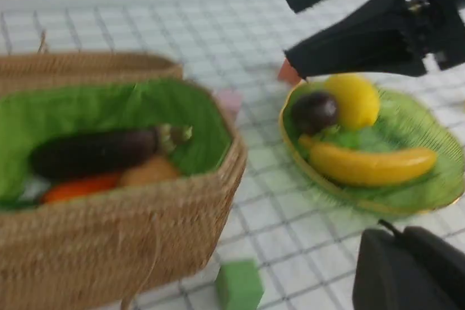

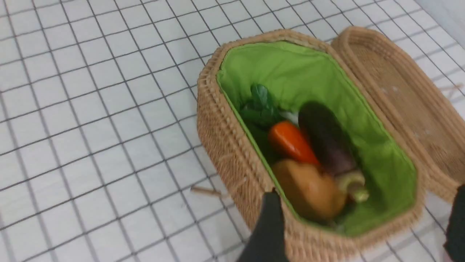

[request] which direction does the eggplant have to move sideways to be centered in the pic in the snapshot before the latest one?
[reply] Right
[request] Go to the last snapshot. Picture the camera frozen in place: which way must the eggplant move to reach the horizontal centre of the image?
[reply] Left
